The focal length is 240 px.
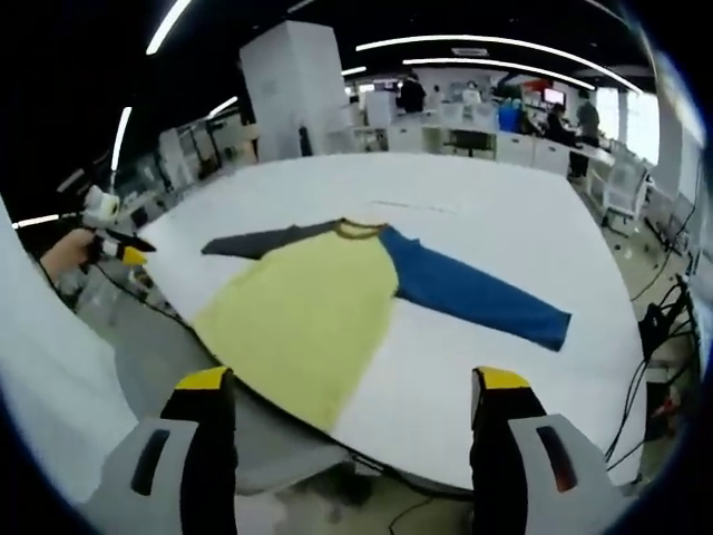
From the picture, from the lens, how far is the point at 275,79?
231.6cm

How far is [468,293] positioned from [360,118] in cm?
279.2

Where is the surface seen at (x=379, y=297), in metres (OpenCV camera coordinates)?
(0.044, 0.047, 0.388)

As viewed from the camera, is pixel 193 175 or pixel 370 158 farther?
pixel 193 175

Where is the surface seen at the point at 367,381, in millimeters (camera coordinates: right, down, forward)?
(19, 147, 282)

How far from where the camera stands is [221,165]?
5152 mm

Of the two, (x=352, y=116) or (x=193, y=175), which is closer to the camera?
(x=352, y=116)

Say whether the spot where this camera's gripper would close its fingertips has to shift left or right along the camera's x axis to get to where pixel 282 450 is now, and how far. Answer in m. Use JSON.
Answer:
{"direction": "left", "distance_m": 0.098}

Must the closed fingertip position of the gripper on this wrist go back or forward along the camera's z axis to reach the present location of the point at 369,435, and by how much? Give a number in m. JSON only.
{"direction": "forward", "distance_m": 0.098}

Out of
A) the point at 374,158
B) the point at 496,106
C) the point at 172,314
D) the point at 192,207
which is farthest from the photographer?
the point at 496,106

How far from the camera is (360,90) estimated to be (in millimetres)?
4709

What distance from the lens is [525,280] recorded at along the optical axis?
1.152 feet

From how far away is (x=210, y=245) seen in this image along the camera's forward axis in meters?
0.681

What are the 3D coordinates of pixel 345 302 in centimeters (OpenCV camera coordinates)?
(-1.1, 5.7, 39.4)

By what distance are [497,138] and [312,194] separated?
2002 millimetres

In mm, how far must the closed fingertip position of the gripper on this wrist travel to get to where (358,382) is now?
181

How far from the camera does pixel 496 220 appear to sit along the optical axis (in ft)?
1.689

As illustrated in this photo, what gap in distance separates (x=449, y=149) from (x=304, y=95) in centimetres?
210.3

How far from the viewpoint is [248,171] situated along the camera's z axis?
5.226 feet

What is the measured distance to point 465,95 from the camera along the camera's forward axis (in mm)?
4063

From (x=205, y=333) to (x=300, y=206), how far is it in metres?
0.519

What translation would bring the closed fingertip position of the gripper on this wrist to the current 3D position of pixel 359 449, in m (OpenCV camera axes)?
(-0.004, 0.152, 0.085)

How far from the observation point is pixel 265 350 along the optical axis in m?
0.343

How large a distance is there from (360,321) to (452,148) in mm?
3364

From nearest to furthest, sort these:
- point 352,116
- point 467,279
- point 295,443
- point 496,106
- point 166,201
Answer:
point 295,443 → point 467,279 → point 496,106 → point 352,116 → point 166,201

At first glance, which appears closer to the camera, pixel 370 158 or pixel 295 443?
pixel 295 443

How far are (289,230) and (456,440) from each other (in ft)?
2.012
